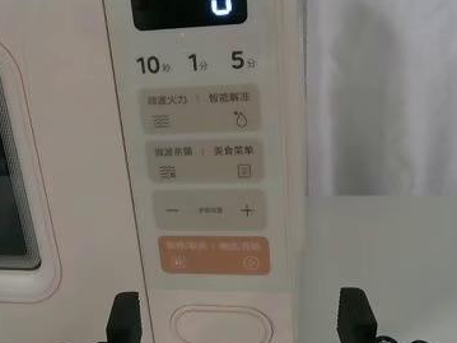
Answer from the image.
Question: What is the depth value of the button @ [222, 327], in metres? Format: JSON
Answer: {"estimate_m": 0.276}

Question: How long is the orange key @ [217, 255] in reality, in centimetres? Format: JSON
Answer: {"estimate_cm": 5.7}

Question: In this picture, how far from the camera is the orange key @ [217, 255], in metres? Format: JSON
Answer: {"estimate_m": 0.261}

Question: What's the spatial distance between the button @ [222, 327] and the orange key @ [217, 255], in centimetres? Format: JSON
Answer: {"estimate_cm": 4.6}

